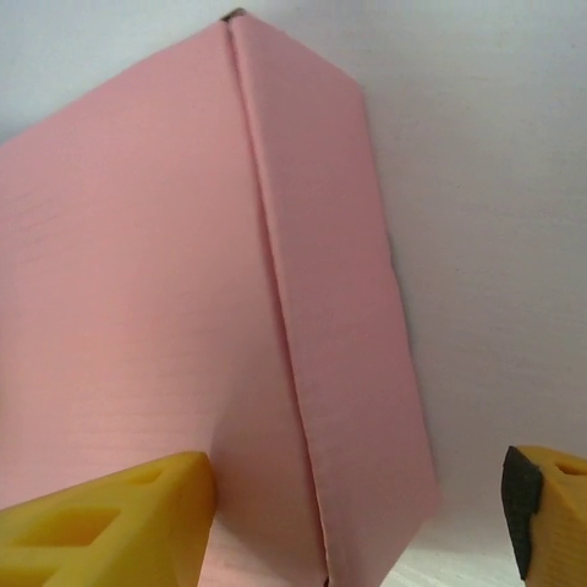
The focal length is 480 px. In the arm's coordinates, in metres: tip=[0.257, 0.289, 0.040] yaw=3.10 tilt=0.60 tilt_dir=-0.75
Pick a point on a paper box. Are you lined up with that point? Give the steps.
Paper box: pixel (180, 286)
Where the gripper would land if it went straight down: (363, 474)
Gap right in the picture ~ -0.032 m
Gap up in the picture ~ 0.038 m
Picture right, in the arm's axes = (cos(yaw), sin(yaw)) = (cos(3.10), sin(3.10)) = (-0.999, 0.042)
Picture up, in the arm's axes = (-sin(yaw), cos(yaw)) = (-0.042, -0.999)
Move = gap right * picture right + gap up * picture up = -0.032 * (-0.999, 0.042) + 0.038 * (-0.042, -0.999) = (0.030, -0.039) m
New position = tip + move = (0.257, 0.289) + (0.030, -0.039) = (0.287, 0.250) m
Length of the move = sqrt(0.030**2 + (-0.039)**2) = 0.049 m
Lined up (within 0.02 m)? 0.049 >= 0.02, so no
